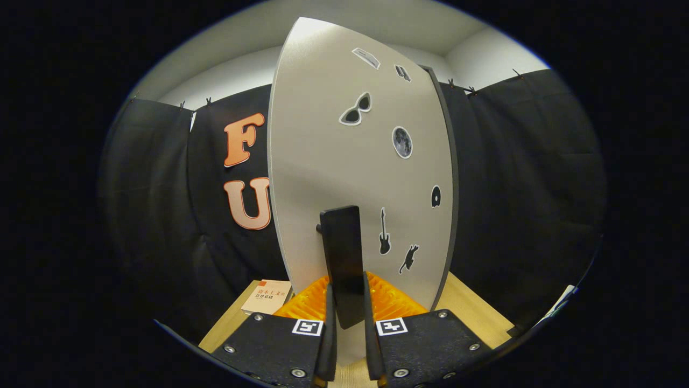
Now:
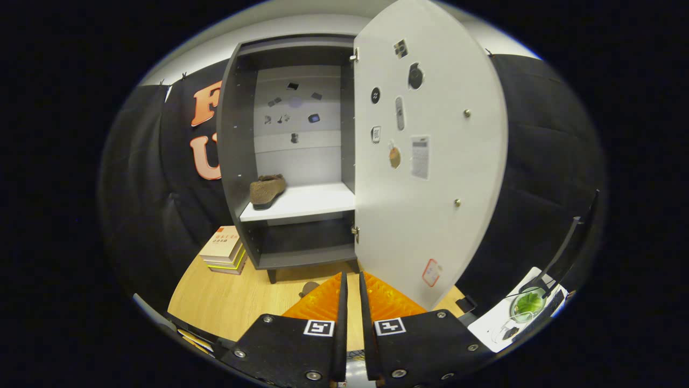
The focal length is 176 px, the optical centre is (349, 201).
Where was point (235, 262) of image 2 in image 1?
hidden
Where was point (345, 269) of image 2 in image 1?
hidden
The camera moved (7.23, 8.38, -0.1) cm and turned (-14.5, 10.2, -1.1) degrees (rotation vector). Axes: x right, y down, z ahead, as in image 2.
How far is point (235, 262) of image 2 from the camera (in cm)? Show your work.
Same point in image 1: hidden, so can't triangulate
Depth by eye ≈ 50.9 cm
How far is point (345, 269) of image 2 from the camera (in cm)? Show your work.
Same point in image 1: hidden, so can't triangulate
Depth by eye ≈ 58.2 cm
